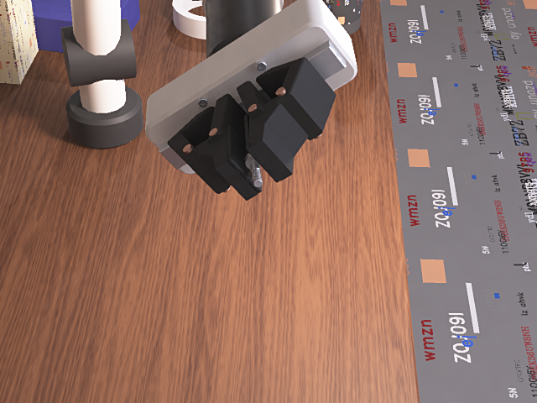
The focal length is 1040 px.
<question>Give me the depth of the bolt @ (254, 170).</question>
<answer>18.0 inches</answer>
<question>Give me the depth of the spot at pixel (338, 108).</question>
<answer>43.7 inches</answer>
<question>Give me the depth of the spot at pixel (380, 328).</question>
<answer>33.8 inches</answer>
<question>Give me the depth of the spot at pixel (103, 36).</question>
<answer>38.3 inches</answer>
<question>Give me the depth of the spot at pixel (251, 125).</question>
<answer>18.2 inches</answer>
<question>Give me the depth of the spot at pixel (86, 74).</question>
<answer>39.3 inches</answer>
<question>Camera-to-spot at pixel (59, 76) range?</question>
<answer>45.4 inches</answer>
